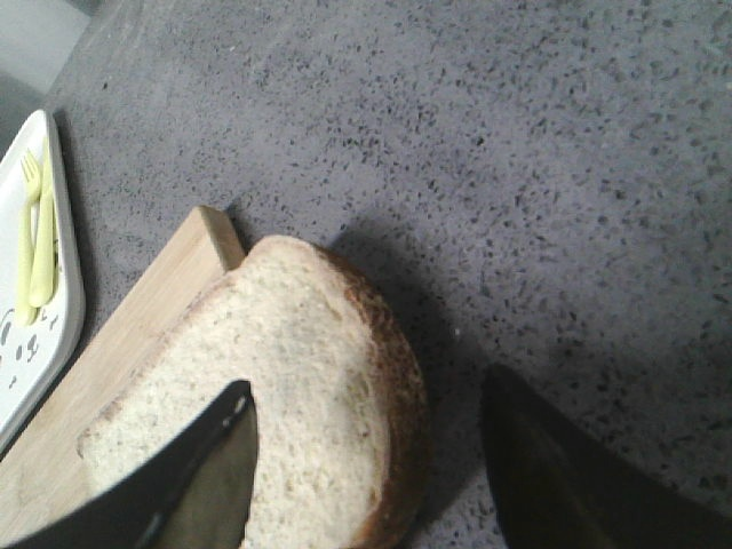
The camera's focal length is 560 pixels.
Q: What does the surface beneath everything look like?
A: It is a dark grey surface with small darker speckles.
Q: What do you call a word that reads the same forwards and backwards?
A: A word that reads the same in both directions is called a palindrome.
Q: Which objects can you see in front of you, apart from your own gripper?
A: I can see a piece of bread, a wooden board, and a white plate or tray with a fork and another utensil on it.
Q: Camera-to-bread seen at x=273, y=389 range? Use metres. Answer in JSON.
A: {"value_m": 0.161}
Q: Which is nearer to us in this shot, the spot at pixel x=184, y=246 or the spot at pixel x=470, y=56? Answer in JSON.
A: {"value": "spot at pixel x=470, y=56"}
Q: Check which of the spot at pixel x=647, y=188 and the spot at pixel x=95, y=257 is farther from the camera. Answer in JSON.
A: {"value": "spot at pixel x=95, y=257"}
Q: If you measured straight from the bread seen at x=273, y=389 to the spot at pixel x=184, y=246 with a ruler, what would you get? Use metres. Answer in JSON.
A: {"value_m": 0.110}
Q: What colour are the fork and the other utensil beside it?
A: Pale yellow
